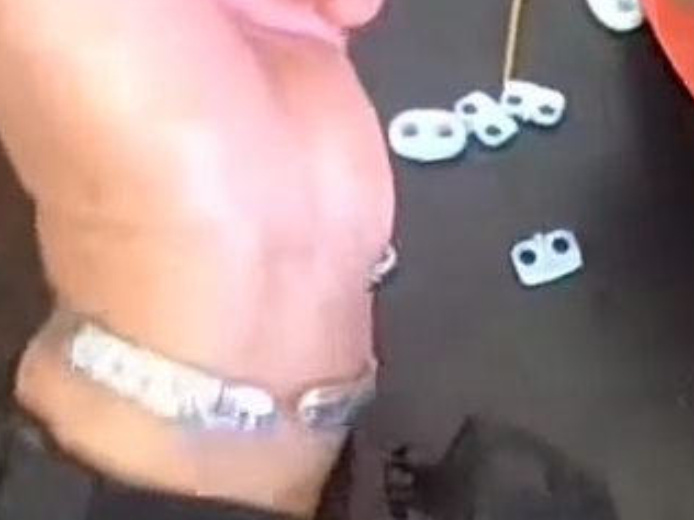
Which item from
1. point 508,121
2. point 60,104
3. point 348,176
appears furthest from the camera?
point 508,121

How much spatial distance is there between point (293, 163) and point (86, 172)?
3.4 centimetres

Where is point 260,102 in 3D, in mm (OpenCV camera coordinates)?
(-15, -27, 235)

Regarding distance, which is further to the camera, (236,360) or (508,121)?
(508,121)

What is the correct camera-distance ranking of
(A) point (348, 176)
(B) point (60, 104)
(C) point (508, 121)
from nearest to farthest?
(B) point (60, 104) < (A) point (348, 176) < (C) point (508, 121)

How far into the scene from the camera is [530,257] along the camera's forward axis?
1.270 ft

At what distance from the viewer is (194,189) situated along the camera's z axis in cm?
22.6

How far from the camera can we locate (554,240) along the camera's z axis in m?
0.390

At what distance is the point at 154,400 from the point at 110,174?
1.43 inches

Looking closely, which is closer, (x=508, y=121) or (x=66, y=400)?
(x=66, y=400)

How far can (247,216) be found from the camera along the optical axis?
229mm

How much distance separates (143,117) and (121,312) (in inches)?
1.29

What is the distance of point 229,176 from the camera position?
0.227 meters

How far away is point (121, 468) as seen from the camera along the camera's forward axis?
22.9cm

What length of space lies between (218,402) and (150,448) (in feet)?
0.044

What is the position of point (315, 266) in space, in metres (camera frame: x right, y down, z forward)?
(-0.005, 0.001, 0.238)

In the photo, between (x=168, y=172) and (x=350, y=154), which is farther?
(x=350, y=154)

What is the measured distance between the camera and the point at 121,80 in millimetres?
219

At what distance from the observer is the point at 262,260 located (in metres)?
0.231

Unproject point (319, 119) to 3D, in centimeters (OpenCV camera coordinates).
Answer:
(-0.5, -2.5, 24.9)

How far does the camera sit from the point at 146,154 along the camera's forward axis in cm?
22.3

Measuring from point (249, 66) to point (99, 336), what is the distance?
51mm

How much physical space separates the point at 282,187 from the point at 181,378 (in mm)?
35
